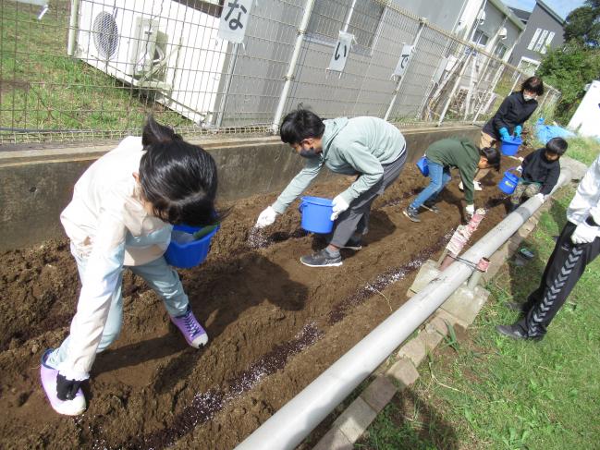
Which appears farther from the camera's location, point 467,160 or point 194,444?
point 467,160

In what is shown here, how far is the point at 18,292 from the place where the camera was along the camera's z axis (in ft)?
8.57

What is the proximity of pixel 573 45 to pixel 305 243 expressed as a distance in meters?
27.7

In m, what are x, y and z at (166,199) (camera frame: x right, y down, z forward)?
(-0.48, -0.09, 1.44)

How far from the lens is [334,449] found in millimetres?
2037

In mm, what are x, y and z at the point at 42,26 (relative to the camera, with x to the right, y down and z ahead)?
(-2034, -1567, 3184)

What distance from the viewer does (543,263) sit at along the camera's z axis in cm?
497

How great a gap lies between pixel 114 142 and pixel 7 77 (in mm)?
1964

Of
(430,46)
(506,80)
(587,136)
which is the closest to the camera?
(430,46)

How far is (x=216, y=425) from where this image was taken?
2.19 m

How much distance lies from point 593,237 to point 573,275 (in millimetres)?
375

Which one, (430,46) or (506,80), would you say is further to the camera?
(506,80)

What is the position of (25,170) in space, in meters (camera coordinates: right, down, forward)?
(-1.80, -0.36, 2.65)

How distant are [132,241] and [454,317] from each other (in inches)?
103

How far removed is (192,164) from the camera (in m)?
1.42

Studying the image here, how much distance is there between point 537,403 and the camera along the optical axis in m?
2.83

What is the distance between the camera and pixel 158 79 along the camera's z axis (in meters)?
3.90

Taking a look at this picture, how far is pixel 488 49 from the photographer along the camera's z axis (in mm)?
15929

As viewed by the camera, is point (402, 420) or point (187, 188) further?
point (402, 420)

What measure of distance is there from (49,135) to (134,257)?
1850mm

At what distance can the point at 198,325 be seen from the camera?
2.63m

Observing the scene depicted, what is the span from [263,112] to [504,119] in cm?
443

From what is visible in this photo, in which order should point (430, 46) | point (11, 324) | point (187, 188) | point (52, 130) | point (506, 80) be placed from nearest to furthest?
point (187, 188)
point (11, 324)
point (52, 130)
point (430, 46)
point (506, 80)
